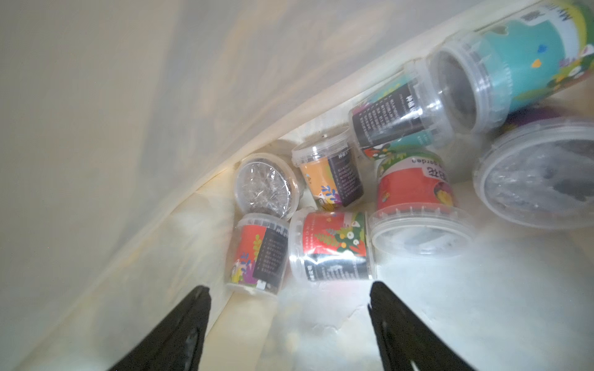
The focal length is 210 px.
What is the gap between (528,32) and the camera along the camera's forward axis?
0.13 m

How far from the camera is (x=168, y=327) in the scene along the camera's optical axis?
6.9cm

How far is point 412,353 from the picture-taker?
0.07 meters

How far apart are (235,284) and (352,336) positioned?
4.24 inches

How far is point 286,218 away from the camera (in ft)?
0.74

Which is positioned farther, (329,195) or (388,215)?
(329,195)

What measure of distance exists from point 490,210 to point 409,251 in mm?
67

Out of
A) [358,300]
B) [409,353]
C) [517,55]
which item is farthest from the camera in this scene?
[358,300]

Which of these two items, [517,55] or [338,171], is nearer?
[517,55]

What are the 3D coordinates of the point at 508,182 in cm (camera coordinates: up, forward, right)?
(-0.2, 13.6, 14.3)

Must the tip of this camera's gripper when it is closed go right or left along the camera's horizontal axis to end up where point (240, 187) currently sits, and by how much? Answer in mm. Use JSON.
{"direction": "left", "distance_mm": 58}

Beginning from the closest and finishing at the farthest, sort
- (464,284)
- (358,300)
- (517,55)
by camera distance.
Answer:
(517,55) → (464,284) → (358,300)

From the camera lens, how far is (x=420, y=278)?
16.6 centimetres

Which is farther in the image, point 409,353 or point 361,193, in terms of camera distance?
point 361,193

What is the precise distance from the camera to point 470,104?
14.4 cm

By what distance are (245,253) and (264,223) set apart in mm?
32

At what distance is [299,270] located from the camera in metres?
0.18

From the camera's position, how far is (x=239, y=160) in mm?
262

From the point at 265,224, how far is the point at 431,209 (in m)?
0.14

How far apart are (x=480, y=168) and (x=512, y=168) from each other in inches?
0.60

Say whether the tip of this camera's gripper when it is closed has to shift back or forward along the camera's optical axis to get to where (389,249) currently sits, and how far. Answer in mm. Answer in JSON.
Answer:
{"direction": "forward", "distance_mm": 75}

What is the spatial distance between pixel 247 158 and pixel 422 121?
0.557ft

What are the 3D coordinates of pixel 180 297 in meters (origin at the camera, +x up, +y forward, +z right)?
(-0.091, 0.173, -0.091)

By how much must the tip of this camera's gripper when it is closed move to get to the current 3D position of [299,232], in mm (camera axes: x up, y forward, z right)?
(7, 92, 8)

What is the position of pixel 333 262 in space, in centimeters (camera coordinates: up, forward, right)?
(-6.4, 17.3, 3.6)

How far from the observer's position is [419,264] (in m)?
0.17

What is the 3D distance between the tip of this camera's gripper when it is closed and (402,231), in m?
0.10
